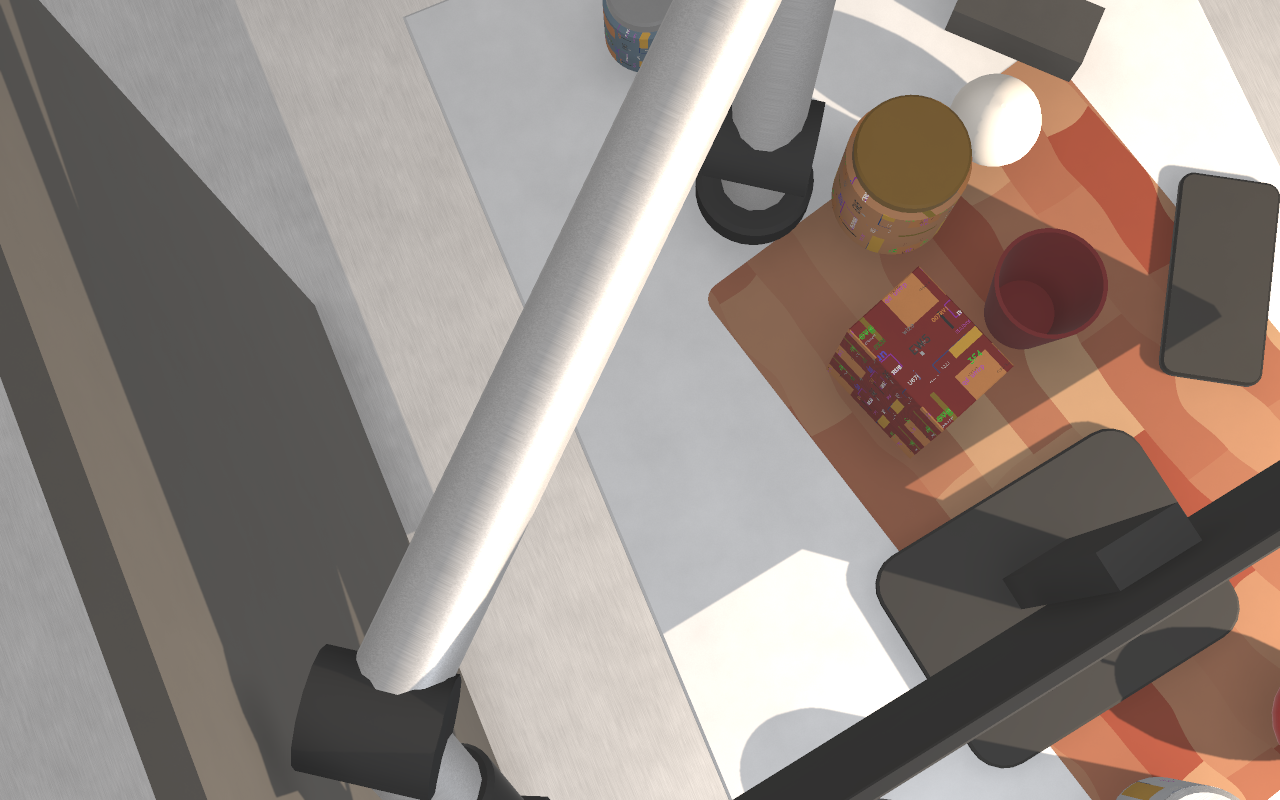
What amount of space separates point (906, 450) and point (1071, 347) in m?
0.147

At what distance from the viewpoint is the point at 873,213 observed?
4.011 feet

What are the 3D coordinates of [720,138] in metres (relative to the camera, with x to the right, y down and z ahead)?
(0.053, -0.171, 1.169)

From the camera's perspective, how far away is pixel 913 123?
1202 millimetres

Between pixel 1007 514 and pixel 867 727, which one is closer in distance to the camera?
pixel 867 727

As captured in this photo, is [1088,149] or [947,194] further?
[1088,149]

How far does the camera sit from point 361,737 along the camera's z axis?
0.875m

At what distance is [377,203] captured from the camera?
206.3cm

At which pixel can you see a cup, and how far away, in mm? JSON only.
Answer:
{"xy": [1045, 289], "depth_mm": 1305}

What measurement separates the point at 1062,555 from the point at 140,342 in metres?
0.581

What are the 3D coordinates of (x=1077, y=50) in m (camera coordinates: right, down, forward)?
(0.317, -0.254, 1.297)

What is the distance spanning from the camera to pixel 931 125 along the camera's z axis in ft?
3.944

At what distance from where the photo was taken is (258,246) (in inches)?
68.46

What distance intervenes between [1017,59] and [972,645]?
1.433 feet

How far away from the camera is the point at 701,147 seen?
89.2cm

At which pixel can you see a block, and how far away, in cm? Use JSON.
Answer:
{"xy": [1031, 30], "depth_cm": 129.9}

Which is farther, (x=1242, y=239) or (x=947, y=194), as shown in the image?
(x=1242, y=239)

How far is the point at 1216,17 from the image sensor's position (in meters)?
2.091

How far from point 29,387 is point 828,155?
2.312ft
